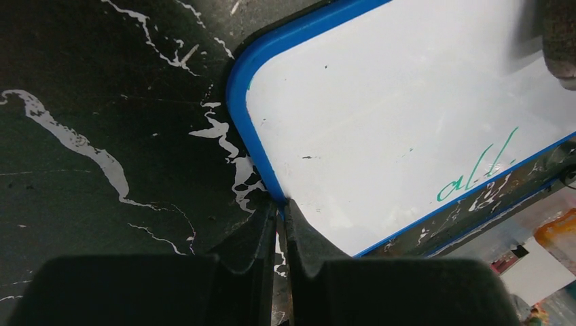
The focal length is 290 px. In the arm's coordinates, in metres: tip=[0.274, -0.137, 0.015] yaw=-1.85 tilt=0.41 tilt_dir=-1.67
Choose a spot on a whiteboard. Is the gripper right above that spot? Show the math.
Whiteboard: at (392, 110)
Spot straight below the gripper: (277, 200)
Gap right in the picture ≈ 0.056 m
Gap up in the picture ≈ 0.041 m
Picture right, in the arm's axes = (cos(yaw), sin(yaw)) = (cos(-1.85), sin(-1.85)) = (-0.276, -0.961)
Picture up, in the arm's axes = (-sin(yaw), cos(yaw)) = (0.961, -0.276)
Move = gap right × picture right + gap up × picture up = 0.056 × (-0.276, -0.961) + 0.041 × (0.961, -0.276) = (0.024, -0.065) m
New position = tip + move = (0.274, -0.137) + (0.024, -0.065) = (0.298, -0.202) m
Distance to move = √(0.024² + (-0.065)²) = 0.069 m
Lined up (within 0.02 m)? 0.069 ≥ 0.02, so no
